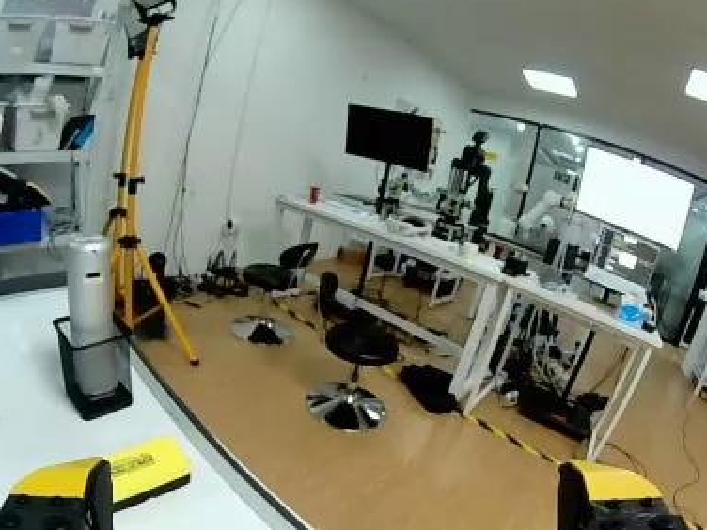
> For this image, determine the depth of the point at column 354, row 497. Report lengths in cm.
about 122.8 centimeters
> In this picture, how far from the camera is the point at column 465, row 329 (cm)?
about 306.8 centimeters
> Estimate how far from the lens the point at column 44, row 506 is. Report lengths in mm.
about 54 millimeters
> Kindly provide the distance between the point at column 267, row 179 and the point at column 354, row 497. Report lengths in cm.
about 255.0 centimeters
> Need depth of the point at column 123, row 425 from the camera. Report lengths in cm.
about 35.7 centimeters
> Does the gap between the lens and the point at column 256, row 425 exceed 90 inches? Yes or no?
no
